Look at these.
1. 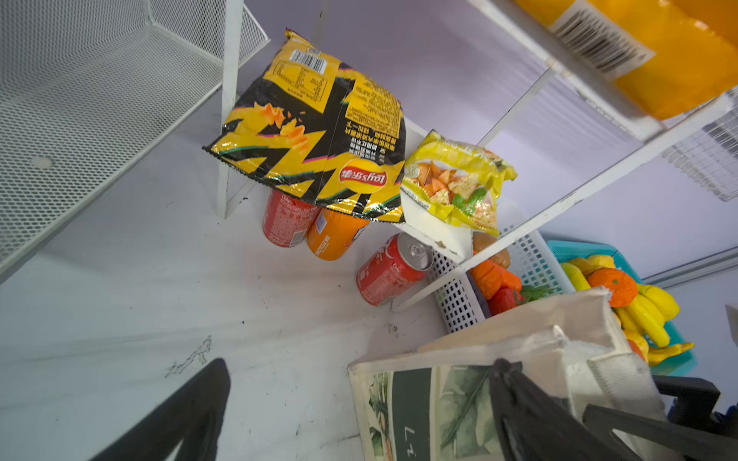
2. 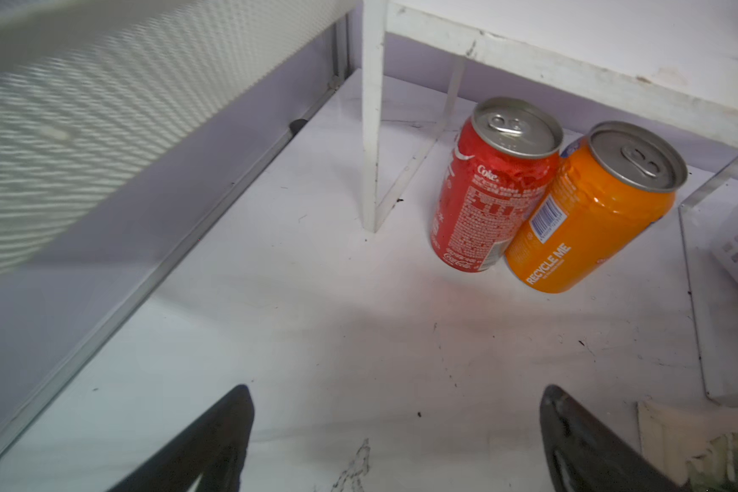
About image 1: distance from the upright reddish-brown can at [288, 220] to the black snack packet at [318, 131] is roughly 4.4 inches
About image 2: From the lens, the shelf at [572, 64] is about 4.4 inches away.
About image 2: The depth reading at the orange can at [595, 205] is 6.3 inches.
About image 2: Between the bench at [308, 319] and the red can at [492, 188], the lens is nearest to the red can.
